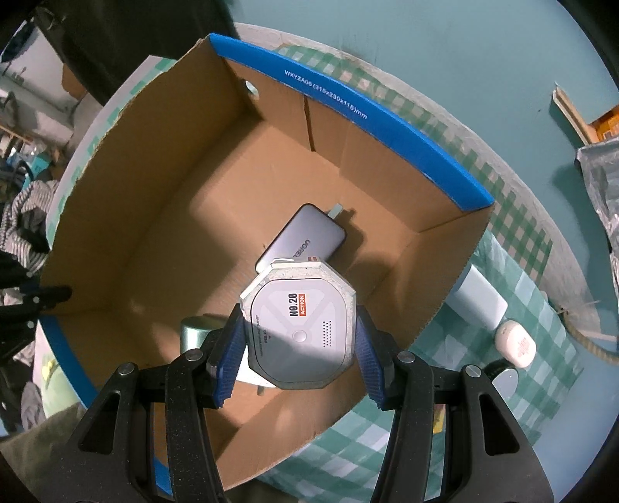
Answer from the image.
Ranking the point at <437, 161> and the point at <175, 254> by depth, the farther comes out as the point at <175, 254>.
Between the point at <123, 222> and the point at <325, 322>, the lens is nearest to the point at <325, 322>.
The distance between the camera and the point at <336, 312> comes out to 10.4 cm.
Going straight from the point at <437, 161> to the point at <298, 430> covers 16.4 cm.
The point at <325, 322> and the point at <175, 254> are 18.2 cm apart.
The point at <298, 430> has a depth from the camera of 10.8 cm.
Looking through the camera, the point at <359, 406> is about 19.2 cm away.
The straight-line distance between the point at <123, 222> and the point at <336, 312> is 21.2 cm.
